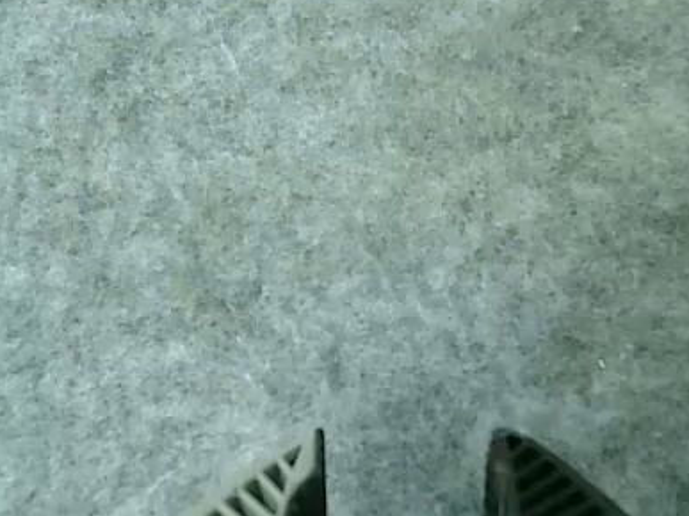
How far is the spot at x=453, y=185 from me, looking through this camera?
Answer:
Maybe 165 millimeters.
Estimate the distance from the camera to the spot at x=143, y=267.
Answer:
173 millimeters or so.
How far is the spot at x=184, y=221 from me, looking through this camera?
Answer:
Its depth is about 174 millimeters.
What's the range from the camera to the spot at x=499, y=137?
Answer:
Roughly 167 millimeters from the viewpoint.
